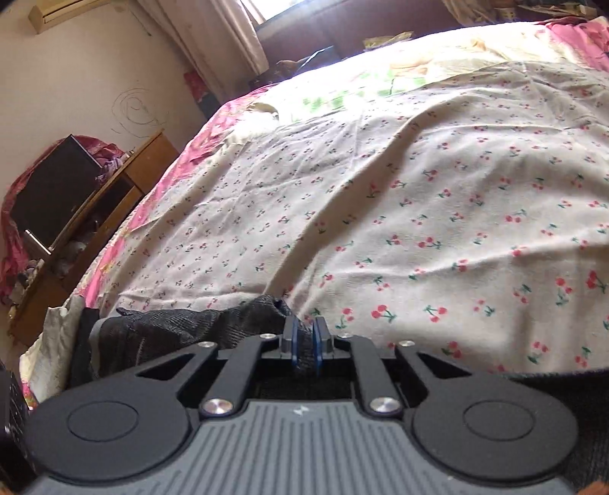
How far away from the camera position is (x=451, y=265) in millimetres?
182

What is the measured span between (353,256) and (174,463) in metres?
0.220

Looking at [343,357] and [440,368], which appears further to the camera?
[343,357]

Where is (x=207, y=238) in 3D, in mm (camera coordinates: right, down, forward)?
(-146, -27, 431)

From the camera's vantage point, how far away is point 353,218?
27.8 centimetres

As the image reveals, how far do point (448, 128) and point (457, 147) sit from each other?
5.0 centimetres

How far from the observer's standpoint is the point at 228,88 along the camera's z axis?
196.8 cm

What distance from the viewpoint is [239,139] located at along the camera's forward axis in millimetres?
649

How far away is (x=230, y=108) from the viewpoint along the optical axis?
1.163 metres

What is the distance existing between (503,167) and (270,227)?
10.54 inches

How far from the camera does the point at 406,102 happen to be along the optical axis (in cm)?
37.6

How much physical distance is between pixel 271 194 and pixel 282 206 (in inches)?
2.00

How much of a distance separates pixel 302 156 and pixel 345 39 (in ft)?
5.575

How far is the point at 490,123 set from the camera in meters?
0.259

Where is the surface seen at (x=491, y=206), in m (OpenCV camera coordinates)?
(0.157, -0.041, 0.193)

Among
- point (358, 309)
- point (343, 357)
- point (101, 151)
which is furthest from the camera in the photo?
point (101, 151)

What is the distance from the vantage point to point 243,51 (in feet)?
5.440

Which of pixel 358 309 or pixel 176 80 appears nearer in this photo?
pixel 358 309

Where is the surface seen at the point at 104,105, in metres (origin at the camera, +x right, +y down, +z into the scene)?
(-1.393, -1.072, 1.445)

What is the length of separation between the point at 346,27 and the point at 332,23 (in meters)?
0.101

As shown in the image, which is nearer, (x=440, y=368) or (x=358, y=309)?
(x=440, y=368)

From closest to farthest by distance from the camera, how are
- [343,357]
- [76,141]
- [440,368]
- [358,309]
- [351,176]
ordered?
[440,368] < [343,357] < [358,309] < [351,176] < [76,141]

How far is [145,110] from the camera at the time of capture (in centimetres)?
174.9
